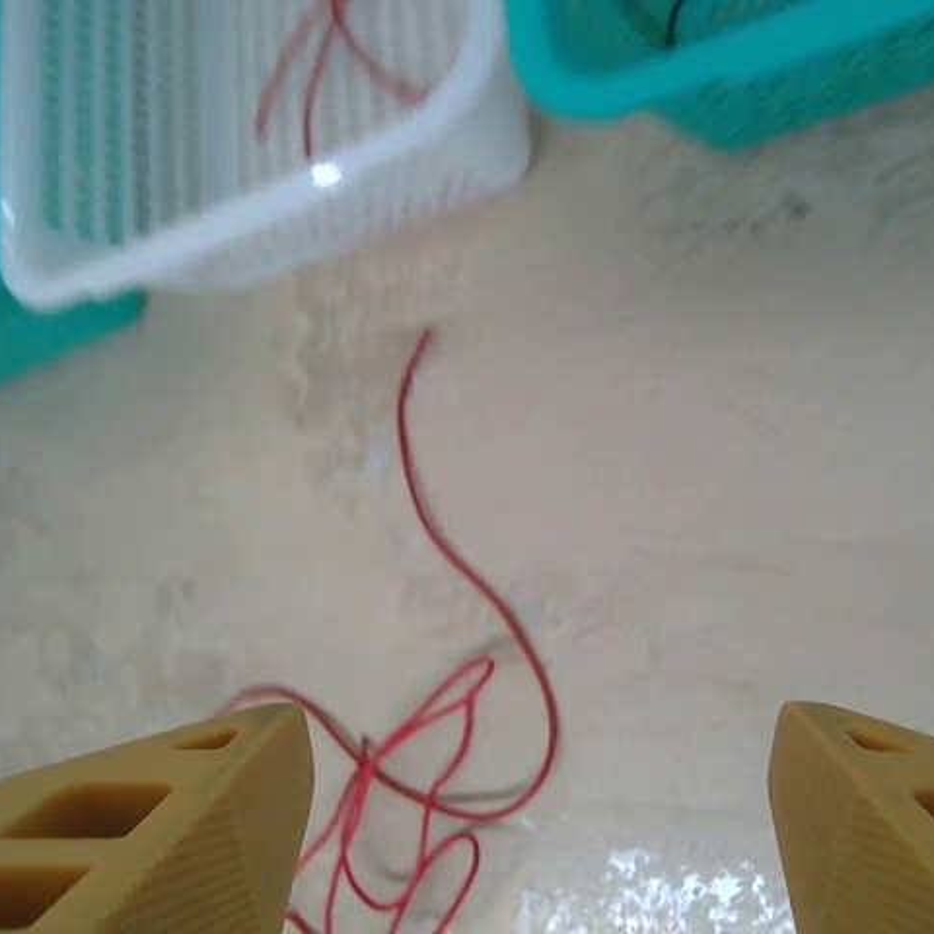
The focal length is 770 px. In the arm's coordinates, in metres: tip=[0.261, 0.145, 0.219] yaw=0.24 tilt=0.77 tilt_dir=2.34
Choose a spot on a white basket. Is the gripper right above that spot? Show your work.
White basket: at (269, 253)
Spot straight below the gripper: (795, 646)
Gap right in the image ≈ -0.216 m
Gap up in the image ≈ 0.175 m
Image right, in the arm's axes = (cos(yaw), sin(yaw)) = (cos(0.24), sin(0.24)) = (0.971, 0.238)
Image up, in the arm's axes = (-sin(yaw), cos(yaw)) = (-0.238, 0.971)
Move = gap right × image right + gap up × image up = -0.216 × (0.971, 0.238) + 0.175 × (-0.238, 0.971) = (-0.251, 0.119) m
Goal = tip + move = (0.261, 0.145) + (-0.251, 0.119) = (0.010, 0.264) m
Distance to move = √((-0.251)² + 0.119²) = 0.278 m
Lined up (within 0.02 m)? 0.278 ≥ 0.02, so no
